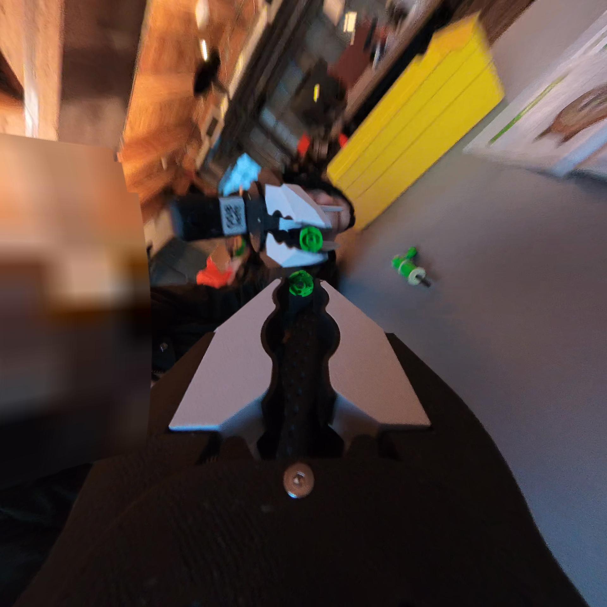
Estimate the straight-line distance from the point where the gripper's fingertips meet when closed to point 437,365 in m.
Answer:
0.139

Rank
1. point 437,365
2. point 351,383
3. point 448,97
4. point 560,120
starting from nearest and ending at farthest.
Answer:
1. point 351,383
2. point 437,365
3. point 560,120
4. point 448,97

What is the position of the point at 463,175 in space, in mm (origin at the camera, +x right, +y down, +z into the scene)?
(206, -165, 327)

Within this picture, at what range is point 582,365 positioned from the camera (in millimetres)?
138

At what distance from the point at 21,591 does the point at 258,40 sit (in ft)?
22.891

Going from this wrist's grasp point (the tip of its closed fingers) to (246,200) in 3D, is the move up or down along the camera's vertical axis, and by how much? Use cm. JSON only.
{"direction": "up", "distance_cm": 10.4}

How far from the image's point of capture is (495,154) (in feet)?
0.970

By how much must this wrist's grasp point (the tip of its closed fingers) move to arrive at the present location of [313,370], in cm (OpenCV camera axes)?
(1.4, 9.6, 16.0)

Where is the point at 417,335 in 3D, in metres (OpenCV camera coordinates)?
(0.108, 0.030, 0.241)

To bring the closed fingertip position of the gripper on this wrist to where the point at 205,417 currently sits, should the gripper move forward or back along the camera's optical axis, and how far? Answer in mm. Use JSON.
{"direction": "back", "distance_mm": 87}

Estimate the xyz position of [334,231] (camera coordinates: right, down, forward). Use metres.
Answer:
(0.035, -0.081, 0.287)

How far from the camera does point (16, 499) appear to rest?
0.240m

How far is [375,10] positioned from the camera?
4844mm

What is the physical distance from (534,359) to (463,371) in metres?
0.042

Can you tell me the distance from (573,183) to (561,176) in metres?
0.016

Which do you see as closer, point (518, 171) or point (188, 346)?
point (518, 171)

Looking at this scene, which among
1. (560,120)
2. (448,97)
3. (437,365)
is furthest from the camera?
(448,97)

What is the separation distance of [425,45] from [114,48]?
10.970ft

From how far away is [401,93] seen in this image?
501 millimetres

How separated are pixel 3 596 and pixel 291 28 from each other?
7.164 meters

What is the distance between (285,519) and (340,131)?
176.6cm

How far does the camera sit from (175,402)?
0.228ft

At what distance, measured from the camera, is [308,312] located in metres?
0.430

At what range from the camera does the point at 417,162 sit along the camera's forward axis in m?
0.408

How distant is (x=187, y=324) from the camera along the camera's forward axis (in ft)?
1.426

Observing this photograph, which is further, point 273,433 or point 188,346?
point 188,346

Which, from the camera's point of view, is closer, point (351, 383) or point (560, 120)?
point (351, 383)
